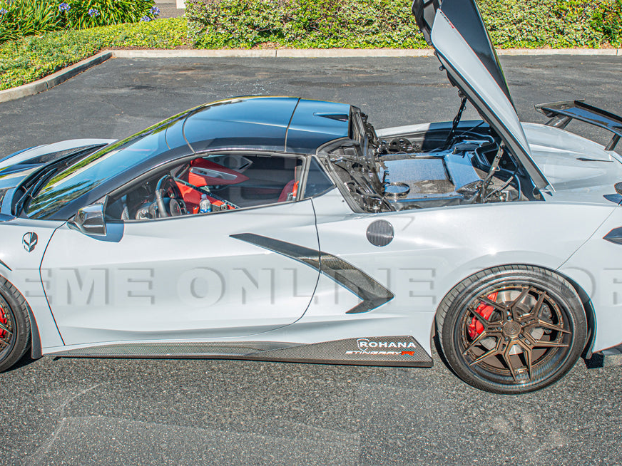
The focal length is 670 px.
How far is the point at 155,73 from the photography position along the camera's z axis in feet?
40.1

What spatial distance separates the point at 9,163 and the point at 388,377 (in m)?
3.07

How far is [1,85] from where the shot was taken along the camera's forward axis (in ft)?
34.7

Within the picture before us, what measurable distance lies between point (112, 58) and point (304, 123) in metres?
11.2

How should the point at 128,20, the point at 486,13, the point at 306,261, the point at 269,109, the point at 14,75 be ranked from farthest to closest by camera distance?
1. the point at 128,20
2. the point at 486,13
3. the point at 14,75
4. the point at 269,109
5. the point at 306,261

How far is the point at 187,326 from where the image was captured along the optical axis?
3.42 meters

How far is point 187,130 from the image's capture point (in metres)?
3.72

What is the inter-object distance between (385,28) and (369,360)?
11.9 metres

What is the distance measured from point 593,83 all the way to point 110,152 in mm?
9514

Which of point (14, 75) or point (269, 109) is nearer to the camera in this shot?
point (269, 109)

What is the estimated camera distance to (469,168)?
178 inches

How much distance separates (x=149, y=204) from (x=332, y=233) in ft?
3.33

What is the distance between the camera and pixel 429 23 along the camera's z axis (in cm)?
425

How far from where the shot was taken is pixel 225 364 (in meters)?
3.87

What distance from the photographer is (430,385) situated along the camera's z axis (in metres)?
3.69

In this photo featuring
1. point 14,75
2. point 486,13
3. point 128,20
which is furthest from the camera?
point 128,20

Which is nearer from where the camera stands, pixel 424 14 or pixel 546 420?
pixel 546 420

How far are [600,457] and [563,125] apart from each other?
8.73ft

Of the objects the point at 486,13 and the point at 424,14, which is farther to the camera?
the point at 486,13

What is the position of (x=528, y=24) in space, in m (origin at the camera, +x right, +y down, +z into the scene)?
(4.42, -4.27, 14.04)

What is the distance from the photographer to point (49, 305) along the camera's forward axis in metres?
3.39

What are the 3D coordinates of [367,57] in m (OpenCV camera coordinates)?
(1.13, -3.55, 13.59)

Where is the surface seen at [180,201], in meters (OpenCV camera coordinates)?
(-0.73, -0.18, 3.70)
